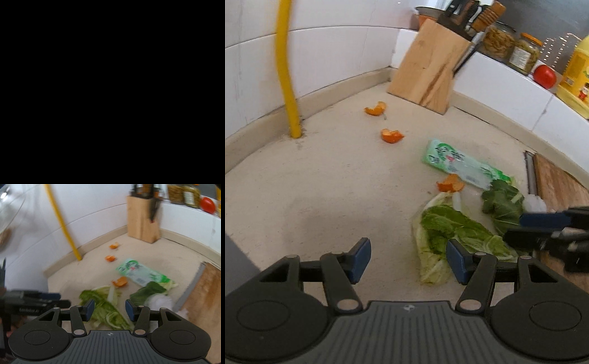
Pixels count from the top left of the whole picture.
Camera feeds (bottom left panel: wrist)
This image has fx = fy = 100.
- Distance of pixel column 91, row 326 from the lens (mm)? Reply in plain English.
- The z-distance from the camera to pixel column 91, row 326 is 229 millimetres.
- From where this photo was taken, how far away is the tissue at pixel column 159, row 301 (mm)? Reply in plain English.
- From the lens, the tissue at pixel column 159, row 301 is about 177 millimetres away.
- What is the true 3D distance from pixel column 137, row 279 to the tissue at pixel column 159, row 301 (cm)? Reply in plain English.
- The real-world distance between pixel column 137, row 279 and the tissue at pixel column 159, row 301 is approximately 12.0 centimetres.
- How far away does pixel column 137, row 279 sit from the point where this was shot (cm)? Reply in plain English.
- The z-distance from the camera to pixel column 137, row 279 is 28.8 centimetres.
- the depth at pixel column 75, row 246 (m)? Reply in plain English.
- Along the camera's viewing axis, pixel column 75, row 246 is 0.443 metres out.
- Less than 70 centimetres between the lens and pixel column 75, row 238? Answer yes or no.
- Yes
